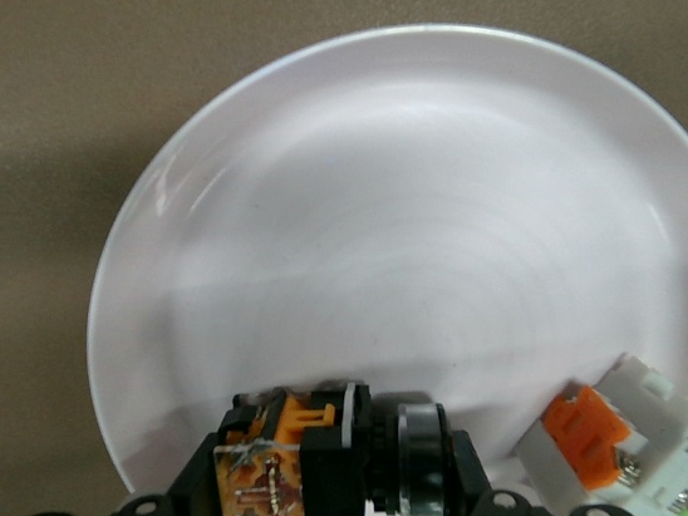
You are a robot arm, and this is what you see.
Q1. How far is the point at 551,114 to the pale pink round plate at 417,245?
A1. around 5.0 centimetres

